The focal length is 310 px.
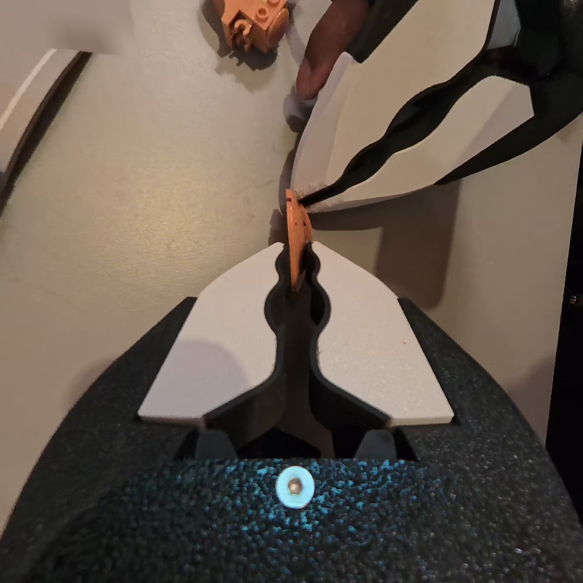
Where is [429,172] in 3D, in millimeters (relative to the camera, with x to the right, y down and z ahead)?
(56, -48, 122)

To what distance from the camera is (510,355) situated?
7.81 inches

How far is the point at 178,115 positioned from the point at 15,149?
0.06 metres

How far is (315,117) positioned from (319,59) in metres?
0.03

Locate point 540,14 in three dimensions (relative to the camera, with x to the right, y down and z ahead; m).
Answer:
(0.079, -0.088, 0.092)

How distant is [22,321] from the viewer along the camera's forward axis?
0.363 ft

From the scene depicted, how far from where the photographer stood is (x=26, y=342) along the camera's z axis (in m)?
0.11

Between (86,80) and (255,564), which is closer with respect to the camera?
(255,564)

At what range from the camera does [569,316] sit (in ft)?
0.71

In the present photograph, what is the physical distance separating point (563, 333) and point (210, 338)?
25.1 cm

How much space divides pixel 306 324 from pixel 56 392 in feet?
0.32

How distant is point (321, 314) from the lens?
0.10 metres

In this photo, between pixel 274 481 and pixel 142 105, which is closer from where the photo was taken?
pixel 274 481

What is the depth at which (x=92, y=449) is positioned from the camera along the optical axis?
6.0 centimetres

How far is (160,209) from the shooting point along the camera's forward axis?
12.7 cm

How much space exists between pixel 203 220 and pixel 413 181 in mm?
89

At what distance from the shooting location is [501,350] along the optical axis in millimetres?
196

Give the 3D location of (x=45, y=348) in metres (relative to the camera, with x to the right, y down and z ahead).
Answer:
(-0.085, 0.019, 0.113)

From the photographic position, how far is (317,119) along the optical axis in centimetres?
10.9

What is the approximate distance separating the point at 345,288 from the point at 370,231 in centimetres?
7.6
